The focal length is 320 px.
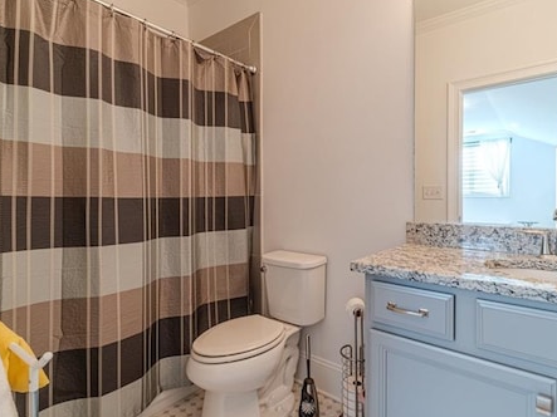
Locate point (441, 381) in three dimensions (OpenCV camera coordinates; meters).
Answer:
(0.46, 0.48, 0.86)

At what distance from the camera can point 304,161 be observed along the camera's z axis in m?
1.74

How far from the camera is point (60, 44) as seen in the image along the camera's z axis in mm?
1287

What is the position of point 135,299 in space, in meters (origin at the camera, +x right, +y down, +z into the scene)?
(-0.60, 0.39, 1.43)

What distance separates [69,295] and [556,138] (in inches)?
74.7

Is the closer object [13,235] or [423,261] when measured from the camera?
[423,261]

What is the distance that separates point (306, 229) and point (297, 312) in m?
0.43

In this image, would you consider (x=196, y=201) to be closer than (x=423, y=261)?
No

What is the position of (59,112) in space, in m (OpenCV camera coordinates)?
(-0.81, -0.36, 1.28)

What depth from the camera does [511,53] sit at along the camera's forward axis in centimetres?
113

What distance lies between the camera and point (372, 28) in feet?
4.76

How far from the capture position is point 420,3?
1292mm

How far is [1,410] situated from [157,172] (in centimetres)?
103

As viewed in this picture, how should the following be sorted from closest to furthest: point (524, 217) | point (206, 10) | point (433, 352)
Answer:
point (433, 352)
point (524, 217)
point (206, 10)

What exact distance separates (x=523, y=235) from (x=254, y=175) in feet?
4.56

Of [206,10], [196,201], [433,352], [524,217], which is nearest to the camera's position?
[433,352]

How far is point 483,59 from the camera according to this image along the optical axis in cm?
119

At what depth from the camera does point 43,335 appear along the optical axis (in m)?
1.26

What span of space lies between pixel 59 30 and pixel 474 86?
5.33 ft

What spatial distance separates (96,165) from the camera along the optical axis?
52.0 inches

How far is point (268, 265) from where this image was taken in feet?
5.60

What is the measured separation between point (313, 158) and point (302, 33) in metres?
0.69

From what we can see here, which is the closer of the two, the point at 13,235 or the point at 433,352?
the point at 433,352
